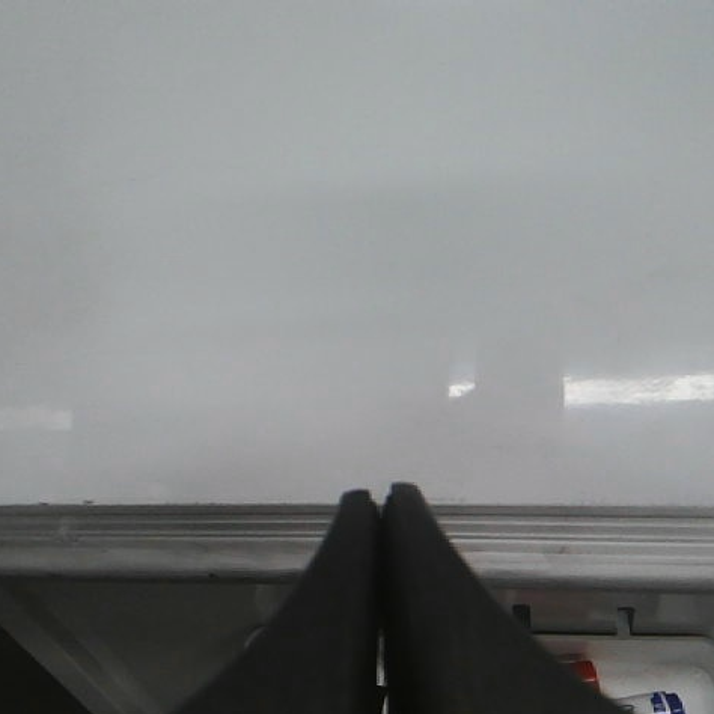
How far forward, along the gripper's axis, is the small white tray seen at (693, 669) from the tips of the jaws, in mm? Answer: 134 millimeters
In the wrist view, how should the gripper be shifted to sit in line with the small white tray, in mm? Answer: 127 millimeters right and 156 millimeters down
